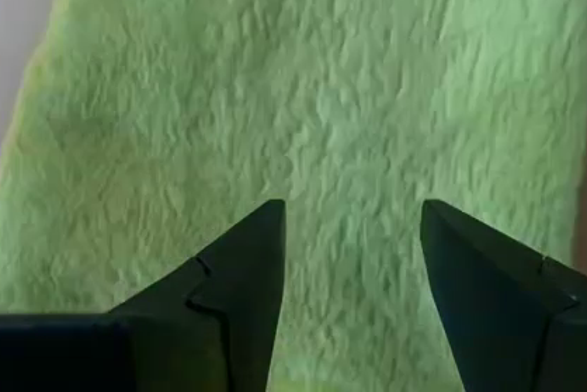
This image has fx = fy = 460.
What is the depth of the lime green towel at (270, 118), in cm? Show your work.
Actual size ~ 16.0 cm
Edge pixels: (32, 59), (576, 194)
Apparent size = sqrt((576 - 32)**2 + (194 - 59)**2) = 561 px
Depth = focal length * actual size / apparent size = 460 * 16.0 / 561 = 13.1 cm
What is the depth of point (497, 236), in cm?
8.4
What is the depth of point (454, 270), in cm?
8.7
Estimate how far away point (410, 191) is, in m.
0.13
